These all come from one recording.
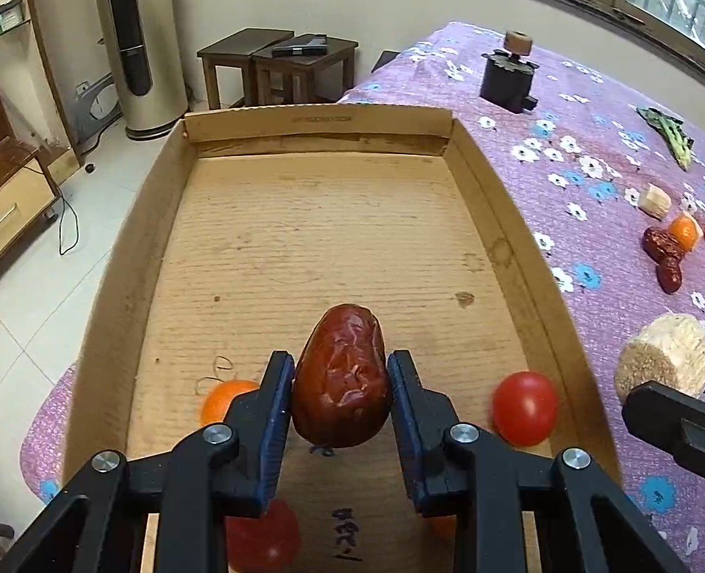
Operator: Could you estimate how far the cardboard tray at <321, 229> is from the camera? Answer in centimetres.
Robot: 22.0 cm
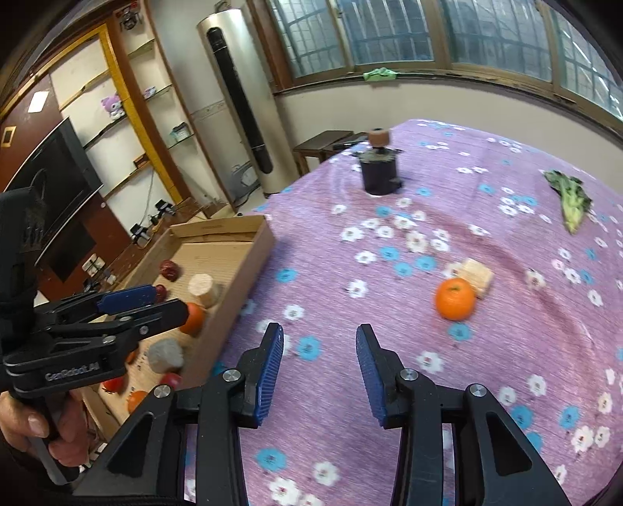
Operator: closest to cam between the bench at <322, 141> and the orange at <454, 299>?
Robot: The orange
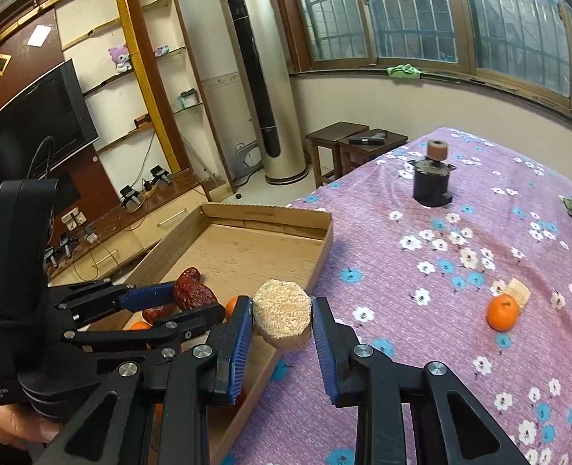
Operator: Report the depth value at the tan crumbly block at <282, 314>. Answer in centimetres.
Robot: 11.7 cm
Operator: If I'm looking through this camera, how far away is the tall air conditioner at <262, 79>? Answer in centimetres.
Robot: 154.1 cm
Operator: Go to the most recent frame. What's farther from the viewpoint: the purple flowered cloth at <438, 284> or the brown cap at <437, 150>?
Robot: The brown cap
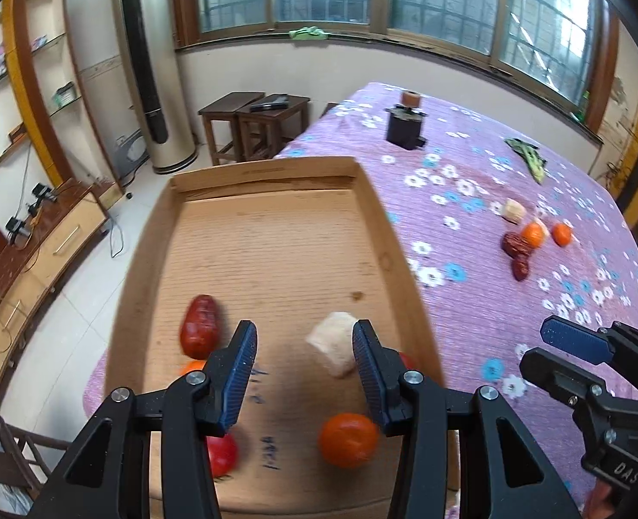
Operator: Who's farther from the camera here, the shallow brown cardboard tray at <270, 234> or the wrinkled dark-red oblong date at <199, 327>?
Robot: The shallow brown cardboard tray
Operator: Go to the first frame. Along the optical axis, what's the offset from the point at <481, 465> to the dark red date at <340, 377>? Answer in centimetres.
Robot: 3.4 cm
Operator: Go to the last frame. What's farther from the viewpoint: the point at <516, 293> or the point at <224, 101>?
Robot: The point at <224, 101>
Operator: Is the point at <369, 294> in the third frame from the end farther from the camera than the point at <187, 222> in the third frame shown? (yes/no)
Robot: No
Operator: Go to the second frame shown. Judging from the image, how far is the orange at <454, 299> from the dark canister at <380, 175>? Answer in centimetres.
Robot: 20.9 cm
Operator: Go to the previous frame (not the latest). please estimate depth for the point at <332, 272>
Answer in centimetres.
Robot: 27.9 cm
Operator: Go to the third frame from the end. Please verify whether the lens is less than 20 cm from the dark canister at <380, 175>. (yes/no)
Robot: No
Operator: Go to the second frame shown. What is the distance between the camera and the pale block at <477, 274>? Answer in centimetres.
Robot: 17.4 cm
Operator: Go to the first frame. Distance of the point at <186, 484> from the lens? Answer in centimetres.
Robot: 6.2 cm
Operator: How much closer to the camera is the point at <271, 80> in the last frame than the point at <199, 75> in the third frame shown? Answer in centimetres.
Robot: 29.5 cm
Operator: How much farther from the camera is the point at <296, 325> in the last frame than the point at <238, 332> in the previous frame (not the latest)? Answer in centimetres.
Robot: 9.5 cm
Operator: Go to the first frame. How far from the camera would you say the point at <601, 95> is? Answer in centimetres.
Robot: 48.2 cm
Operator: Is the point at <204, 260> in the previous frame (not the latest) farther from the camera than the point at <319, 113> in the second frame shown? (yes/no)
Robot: No
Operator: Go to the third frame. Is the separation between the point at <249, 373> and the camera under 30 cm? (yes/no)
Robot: Yes
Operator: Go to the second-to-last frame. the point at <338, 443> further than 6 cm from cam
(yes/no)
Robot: Yes
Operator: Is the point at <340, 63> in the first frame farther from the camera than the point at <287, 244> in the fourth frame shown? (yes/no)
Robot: Yes
